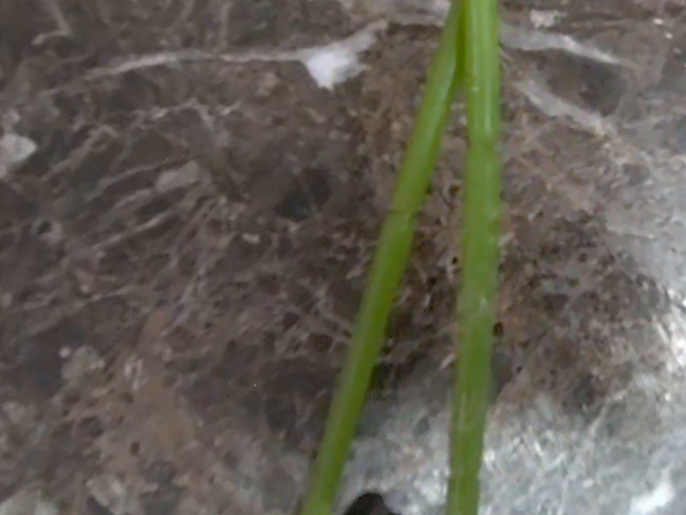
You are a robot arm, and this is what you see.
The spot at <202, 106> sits 0.124 meters from the camera.
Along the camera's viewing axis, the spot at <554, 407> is 0.126 meters out.
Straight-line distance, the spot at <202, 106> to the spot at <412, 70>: 0.033 meters.
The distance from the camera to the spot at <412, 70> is 0.116 meters.
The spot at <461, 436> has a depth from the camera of 0.131 meters.
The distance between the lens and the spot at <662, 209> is 0.113 meters.
